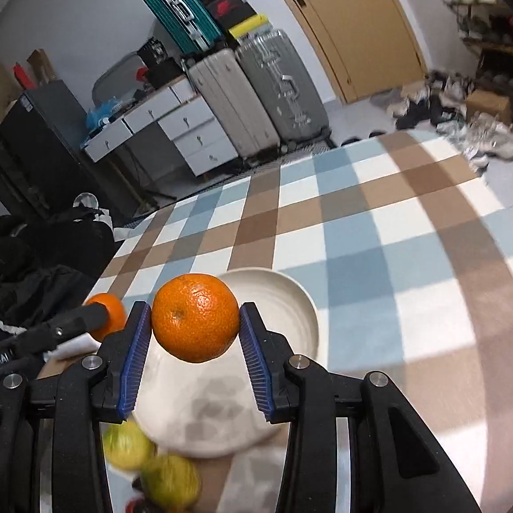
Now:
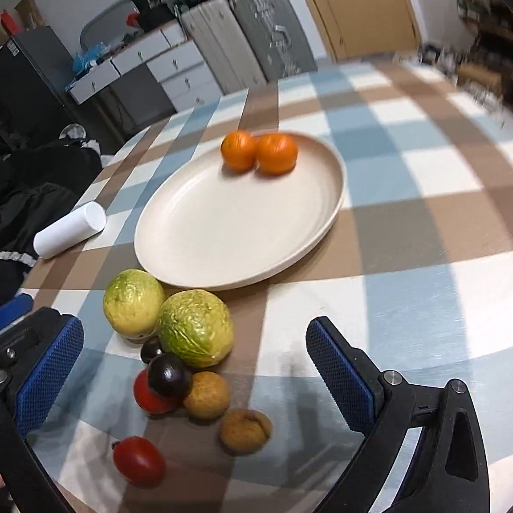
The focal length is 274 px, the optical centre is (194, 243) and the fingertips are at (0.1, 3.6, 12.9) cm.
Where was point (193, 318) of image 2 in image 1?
[163, 481]
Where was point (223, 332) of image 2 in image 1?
[186, 491]
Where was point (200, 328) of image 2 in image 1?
[167, 489]
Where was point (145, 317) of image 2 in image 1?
[133, 461]
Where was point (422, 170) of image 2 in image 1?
[414, 320]
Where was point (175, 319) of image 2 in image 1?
[151, 478]
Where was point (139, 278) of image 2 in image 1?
[129, 432]
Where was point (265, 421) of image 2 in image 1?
out of view
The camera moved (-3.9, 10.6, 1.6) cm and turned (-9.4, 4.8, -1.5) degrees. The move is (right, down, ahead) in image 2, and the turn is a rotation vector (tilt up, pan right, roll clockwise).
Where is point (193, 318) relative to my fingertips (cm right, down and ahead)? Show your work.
Match in image 1: (163, 481)
Lens distortion: too large to triangulate
Estimated depth ~ 14.6 cm
Right of the camera = (x - centre x) * depth / focal length = (193 - 194) * 14.6 / 274 = -0.1 cm
Down from the camera = (y - centre y) * depth / focal length = (318 - 243) * 14.6 / 274 = 4.0 cm
From the fingertips = (right, down, depth) - fingertips = (-0.1, 4.0, 14.6) - (0.1, 3.6, 12.9) = (-0.2, 0.4, 1.7) cm
Between the fingers? no
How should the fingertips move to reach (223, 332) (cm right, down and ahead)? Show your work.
Match in image 1: (186, 491)
Lens distortion: too large to triangulate
Estimated depth ~ 14.7 cm
Right of the camera ~ 1.6 cm
Down from the camera ~ 5.0 cm
From the fingertips = (right, down, depth) - fingertips = (1.6, 5.0, 14.7) - (0.1, 3.6, 12.9) = (1.5, 1.4, 1.8) cm
Between the fingers? maybe
